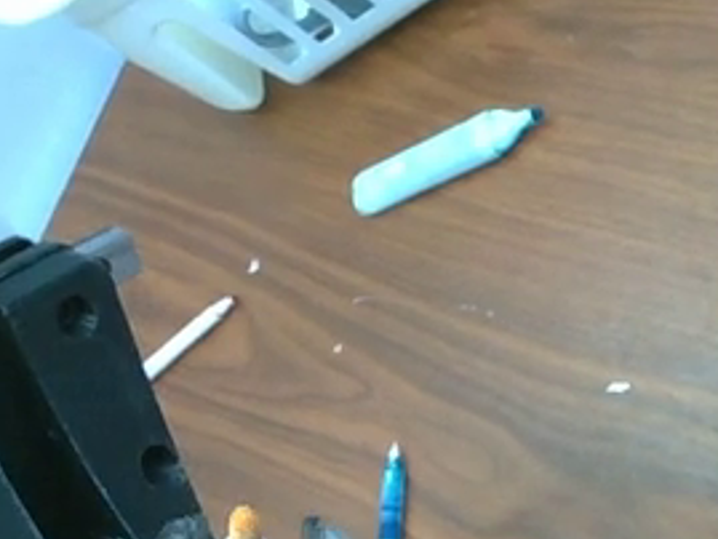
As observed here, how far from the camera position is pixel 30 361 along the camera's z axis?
0.598 ft

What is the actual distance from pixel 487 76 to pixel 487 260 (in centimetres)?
9.9

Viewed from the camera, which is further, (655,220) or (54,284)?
(655,220)

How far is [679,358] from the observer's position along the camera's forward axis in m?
0.416

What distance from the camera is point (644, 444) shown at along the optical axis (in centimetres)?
41.0

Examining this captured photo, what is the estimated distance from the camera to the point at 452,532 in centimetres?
44.4

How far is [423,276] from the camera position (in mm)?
509

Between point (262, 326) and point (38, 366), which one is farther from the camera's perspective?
point (262, 326)

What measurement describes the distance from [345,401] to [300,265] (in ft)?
0.293

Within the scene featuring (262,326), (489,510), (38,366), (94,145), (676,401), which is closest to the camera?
(38,366)

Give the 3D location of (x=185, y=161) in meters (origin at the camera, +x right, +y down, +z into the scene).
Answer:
(-0.109, -0.066, 0.662)

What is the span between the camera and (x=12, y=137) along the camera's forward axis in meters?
0.743

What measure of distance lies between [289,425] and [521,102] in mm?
190

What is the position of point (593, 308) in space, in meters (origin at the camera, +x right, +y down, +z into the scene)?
(0.097, 0.017, 0.447)

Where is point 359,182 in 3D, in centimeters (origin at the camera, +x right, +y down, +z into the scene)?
(-0.1, -4.2, 53.9)

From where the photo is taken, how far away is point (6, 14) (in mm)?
520

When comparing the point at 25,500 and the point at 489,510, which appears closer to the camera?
the point at 25,500

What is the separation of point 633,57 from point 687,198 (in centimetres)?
7.8

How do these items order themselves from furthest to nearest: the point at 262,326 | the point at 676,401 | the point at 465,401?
the point at 262,326 > the point at 465,401 > the point at 676,401

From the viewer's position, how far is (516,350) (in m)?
0.462

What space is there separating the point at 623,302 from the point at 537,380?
0.153 feet

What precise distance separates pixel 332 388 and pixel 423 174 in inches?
4.39

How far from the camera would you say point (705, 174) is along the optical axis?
441 mm
